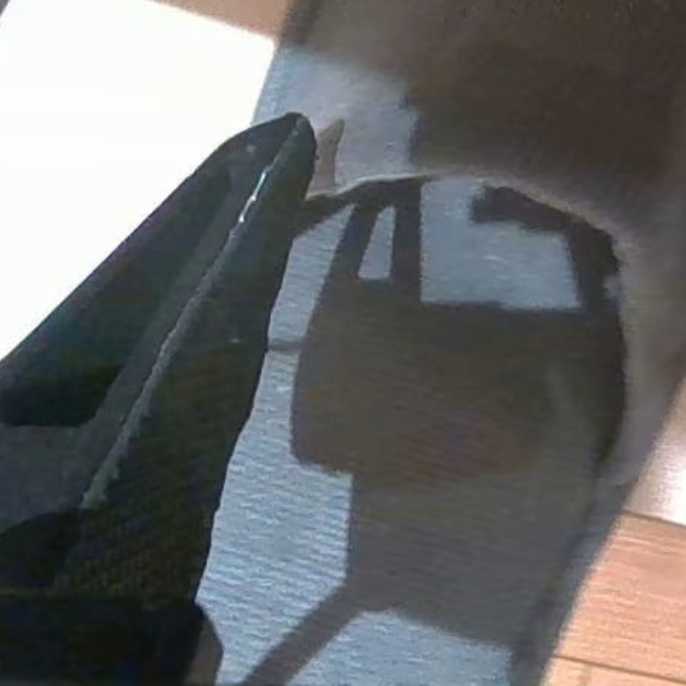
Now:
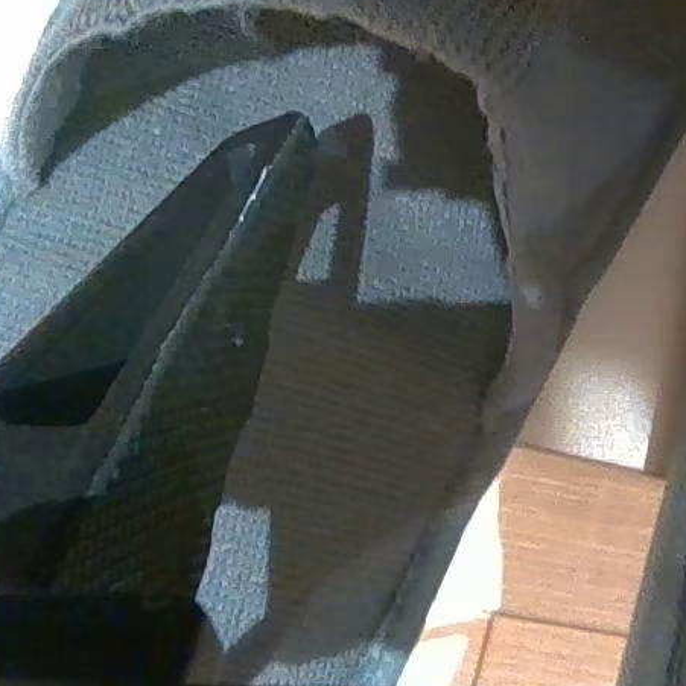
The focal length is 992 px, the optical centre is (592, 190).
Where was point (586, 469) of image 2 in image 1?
[675, 532]
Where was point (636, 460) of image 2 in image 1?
out of view
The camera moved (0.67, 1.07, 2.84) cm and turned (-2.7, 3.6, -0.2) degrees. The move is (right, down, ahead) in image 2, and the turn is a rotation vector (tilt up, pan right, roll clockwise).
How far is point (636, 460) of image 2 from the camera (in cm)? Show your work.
Same point in image 1: out of view, so can't triangulate
Estimated depth ~ 20.0 cm
